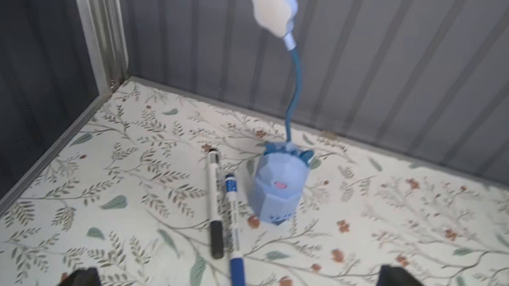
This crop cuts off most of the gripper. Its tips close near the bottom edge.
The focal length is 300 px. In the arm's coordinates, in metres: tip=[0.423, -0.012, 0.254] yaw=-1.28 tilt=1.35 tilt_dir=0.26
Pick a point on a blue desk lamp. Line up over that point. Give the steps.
Blue desk lamp: at (278, 191)
Where the gripper would land: below the image
Gap right in the image ~ 0.069 m
Gap up in the image ~ 0.159 m
Image right, in the arm's axes = (cos(yaw), sin(yaw)) = (cos(-1.28), sin(-1.28)) = (0.287, -0.958)
Image up, in the arm's axes = (-sin(yaw), cos(yaw)) = (0.958, 0.287)
Move = gap right * image right + gap up * image up = 0.069 * (0.287, -0.958) + 0.159 * (0.958, 0.287) = (0.172, -0.020) m
Target = tip + move = (0.423, -0.012) + (0.172, -0.020) = (0.595, -0.032) m
Distance to move = sqrt(0.172**2 + (-0.020)**2) = 0.173 m
Lined up before the move (within 0.02 m)? 0.173 >= 0.02, so no
